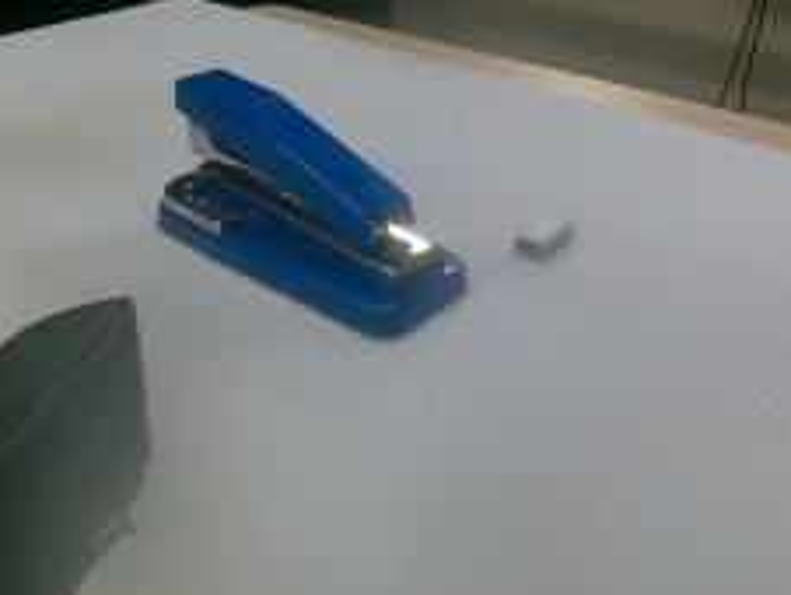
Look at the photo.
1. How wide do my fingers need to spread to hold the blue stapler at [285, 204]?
5.7 centimeters
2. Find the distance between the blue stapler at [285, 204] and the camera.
28.9 centimeters
